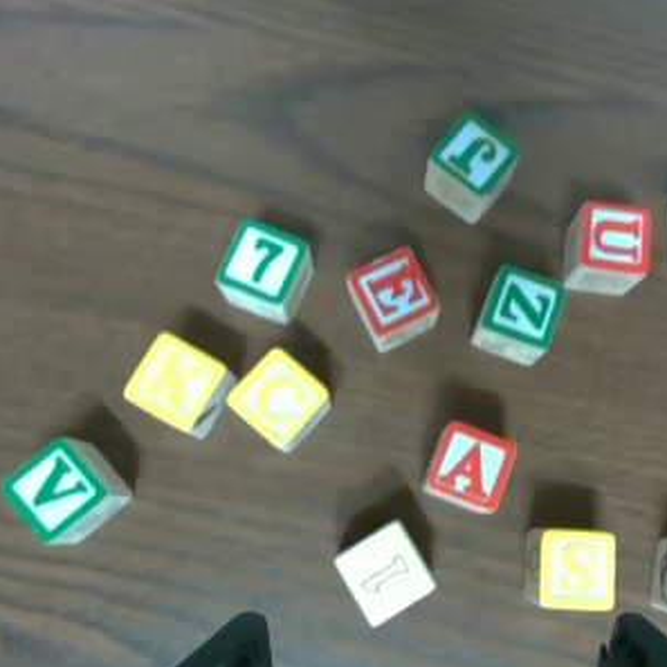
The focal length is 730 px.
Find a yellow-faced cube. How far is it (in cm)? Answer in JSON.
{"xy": [279, 398], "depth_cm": 28.9}
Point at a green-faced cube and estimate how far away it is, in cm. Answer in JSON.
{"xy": [64, 490], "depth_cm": 27.6}
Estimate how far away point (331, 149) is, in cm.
34.0
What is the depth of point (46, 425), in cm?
30.8
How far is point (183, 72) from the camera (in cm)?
34.0
